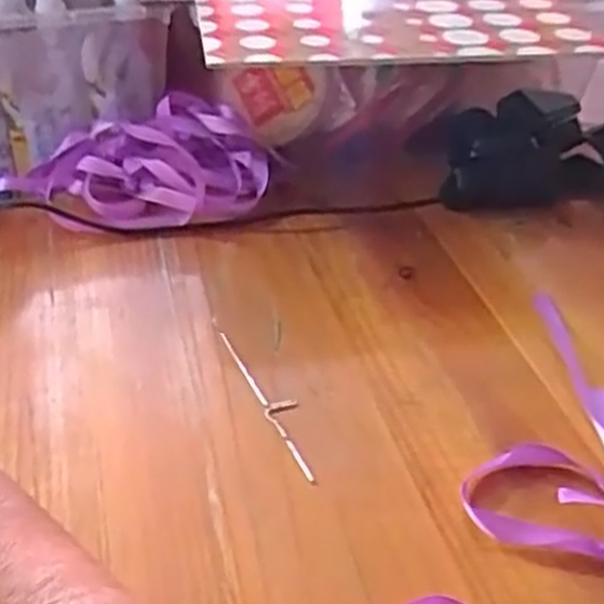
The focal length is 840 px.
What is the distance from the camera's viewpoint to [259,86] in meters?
0.597

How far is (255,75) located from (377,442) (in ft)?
1.076

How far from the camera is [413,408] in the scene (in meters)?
0.380

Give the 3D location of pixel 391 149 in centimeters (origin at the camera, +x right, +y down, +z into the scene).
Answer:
(6.1, -10.2, 59.5)

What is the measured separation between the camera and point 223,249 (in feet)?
1.637

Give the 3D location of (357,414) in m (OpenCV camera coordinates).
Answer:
(0.025, 0.051, 0.375)

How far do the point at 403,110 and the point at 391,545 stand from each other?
380 millimetres

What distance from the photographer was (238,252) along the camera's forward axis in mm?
497

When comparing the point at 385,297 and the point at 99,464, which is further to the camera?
the point at 385,297

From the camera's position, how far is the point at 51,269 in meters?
0.478

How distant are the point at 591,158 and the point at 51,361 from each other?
37.4 cm

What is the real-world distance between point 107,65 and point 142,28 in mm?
58

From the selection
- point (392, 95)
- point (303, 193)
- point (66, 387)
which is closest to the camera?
point (66, 387)

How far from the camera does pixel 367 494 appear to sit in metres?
0.336

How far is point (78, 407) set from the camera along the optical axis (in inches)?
15.07

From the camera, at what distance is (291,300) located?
45.7 cm

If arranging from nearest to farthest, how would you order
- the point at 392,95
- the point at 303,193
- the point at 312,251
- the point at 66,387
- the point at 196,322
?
the point at 66,387
the point at 196,322
the point at 312,251
the point at 303,193
the point at 392,95

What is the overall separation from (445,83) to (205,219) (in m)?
0.190

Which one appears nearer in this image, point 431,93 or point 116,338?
point 116,338

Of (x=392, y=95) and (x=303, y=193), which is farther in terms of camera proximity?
(x=392, y=95)

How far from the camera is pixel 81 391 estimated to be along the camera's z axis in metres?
0.391

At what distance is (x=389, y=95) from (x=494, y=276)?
180 mm

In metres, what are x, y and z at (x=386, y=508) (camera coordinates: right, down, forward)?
(0.034, 0.082, 0.328)
